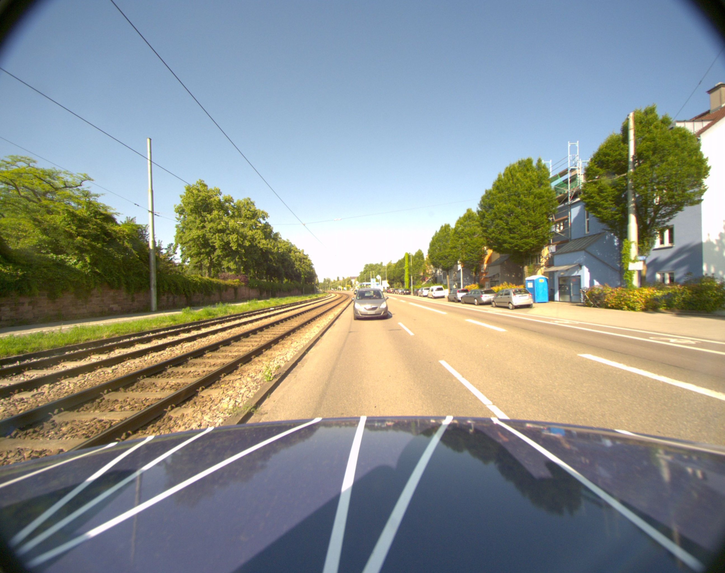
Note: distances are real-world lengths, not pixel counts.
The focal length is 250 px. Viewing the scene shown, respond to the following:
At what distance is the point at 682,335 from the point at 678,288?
7.04 metres

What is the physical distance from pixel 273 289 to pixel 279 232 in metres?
18.5

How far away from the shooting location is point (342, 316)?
625 inches

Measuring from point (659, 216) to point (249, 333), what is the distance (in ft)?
68.7

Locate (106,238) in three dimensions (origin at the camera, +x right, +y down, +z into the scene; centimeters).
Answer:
(-1491, -297, 1477)

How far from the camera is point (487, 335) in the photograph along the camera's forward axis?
27.2 ft

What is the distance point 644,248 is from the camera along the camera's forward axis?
567 inches

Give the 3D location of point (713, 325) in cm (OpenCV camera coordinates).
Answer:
(1376, 142, 1001)

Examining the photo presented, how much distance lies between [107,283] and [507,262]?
113 feet

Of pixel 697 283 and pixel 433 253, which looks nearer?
pixel 697 283

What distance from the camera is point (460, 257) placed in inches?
1372

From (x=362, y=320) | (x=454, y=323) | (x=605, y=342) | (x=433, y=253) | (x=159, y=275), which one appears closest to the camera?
(x=605, y=342)

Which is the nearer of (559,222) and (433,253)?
(559,222)

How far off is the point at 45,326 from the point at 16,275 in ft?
8.08

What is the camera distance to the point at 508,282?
2926 centimetres

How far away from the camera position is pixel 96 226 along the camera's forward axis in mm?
14441

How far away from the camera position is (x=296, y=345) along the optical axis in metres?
7.84

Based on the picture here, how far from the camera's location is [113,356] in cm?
724

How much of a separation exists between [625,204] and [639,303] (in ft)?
22.6

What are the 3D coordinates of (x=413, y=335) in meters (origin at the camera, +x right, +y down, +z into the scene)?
(1.71, 1.59, 8.78)

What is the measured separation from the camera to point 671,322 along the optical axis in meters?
11.0

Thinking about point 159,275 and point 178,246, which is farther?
point 178,246

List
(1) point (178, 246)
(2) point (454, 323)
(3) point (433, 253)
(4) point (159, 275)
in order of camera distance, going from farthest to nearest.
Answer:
1. (3) point (433, 253)
2. (1) point (178, 246)
3. (4) point (159, 275)
4. (2) point (454, 323)
